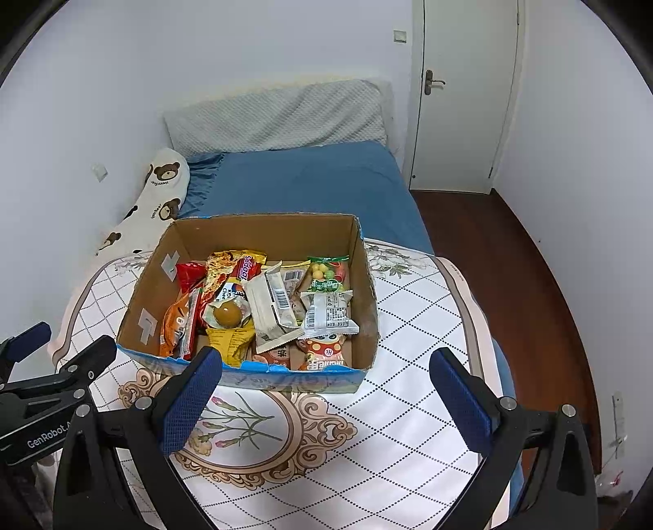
The depth of the yellow packet seen at (230, 343) is 31.0 cm.
By my estimate, the open cardboard box seen at (367, 285) is 31.7 cm from the camera.
The distance from the camera to the white wrapped bar seen at (267, 310) is 32.4 cm.
The range from the camera to the white door seen at (461, 94) is 120.1 cm.
Measured from the camera, the closer of point (165, 212) and the quilt seen at (424, 326) is the quilt seen at (424, 326).
